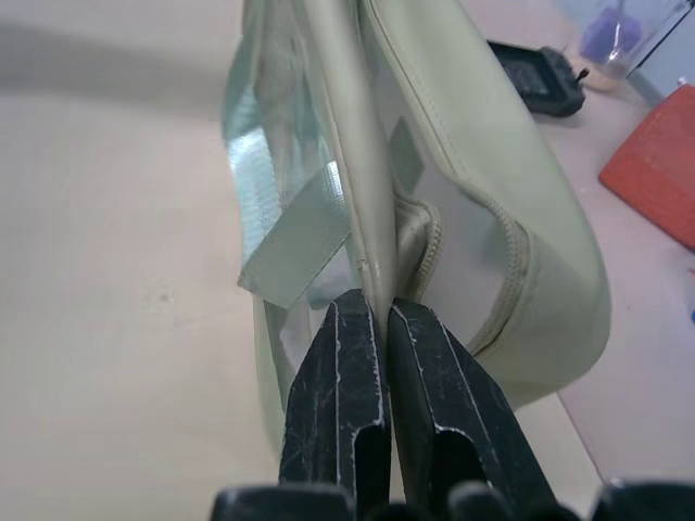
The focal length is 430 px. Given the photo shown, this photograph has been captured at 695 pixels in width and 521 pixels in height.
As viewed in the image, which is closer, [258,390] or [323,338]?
[323,338]

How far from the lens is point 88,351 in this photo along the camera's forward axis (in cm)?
20.9

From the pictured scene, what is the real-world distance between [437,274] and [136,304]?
18.5 centimetres

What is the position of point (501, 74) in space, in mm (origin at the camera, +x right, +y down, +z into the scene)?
(50, -59, 135)

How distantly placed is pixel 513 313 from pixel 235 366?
170mm

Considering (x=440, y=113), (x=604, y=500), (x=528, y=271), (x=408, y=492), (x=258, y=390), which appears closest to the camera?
(x=604, y=500)

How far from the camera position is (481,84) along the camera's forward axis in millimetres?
131

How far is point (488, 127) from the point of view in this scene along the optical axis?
12.3 centimetres

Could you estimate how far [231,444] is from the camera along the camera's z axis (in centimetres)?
20.5

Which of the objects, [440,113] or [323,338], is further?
[440,113]

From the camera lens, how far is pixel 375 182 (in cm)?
9.9

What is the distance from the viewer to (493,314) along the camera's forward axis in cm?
9.2

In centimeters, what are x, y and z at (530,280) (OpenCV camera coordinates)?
(4.0, 0.4, 9.1)

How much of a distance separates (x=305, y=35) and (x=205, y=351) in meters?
0.165

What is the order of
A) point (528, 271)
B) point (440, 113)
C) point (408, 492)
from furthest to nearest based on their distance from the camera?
point (440, 113) → point (528, 271) → point (408, 492)

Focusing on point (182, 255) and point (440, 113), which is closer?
point (440, 113)

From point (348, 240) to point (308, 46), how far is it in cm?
5.9

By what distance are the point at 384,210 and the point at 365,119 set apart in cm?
2.5

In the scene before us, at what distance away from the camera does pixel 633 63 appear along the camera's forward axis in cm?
54.2

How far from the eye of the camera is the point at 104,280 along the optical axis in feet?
0.758

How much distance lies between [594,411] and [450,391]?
26.5 centimetres

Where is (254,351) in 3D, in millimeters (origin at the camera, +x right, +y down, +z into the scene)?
(-48, 49, 234)

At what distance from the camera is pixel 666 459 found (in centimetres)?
26.7
